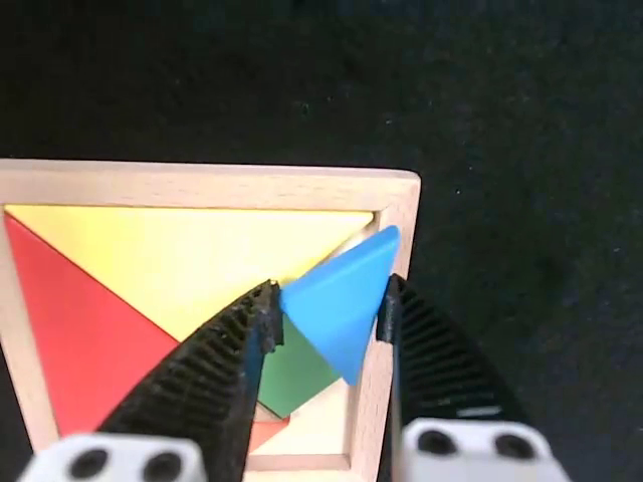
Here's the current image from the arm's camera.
Question: How far is the tray at (202, 174) from me, looking through this camera? Report lengths in cm.
Answer: 12.4 centimeters.

Question: Find the distance between the spot at (372, 285) and the camera. Report lengths in cm.
Answer: 11.9 centimeters.

Question: Okay, how far behind the light-blue triangle at (341, 314) does the spot at (334, 447) sit? Report lengths in cm.
Answer: 5.4 centimeters.

Question: How far does the camera sit from the spot at (440, 91)? Report lengths in cm.
Answer: 12.5 centimeters.

Question: How far away from the viewer does the spot at (513, 190) sit? Report lengths in cm.
Answer: 14.0 centimeters.

Question: What's the length of the vector from the light-blue triangle at (341, 314) to the tray at (202, 174)? Report lengths in cm.
Answer: 5.3 centimeters.

Question: Measure how far the spot at (51, 50) and the spot at (372, 285) are from each other. Report lengths in cm.
Answer: 9.8 centimeters.

Question: i need the depth for the spot at (434, 380)
Report lengths in cm.
Answer: 9.2 centimeters.

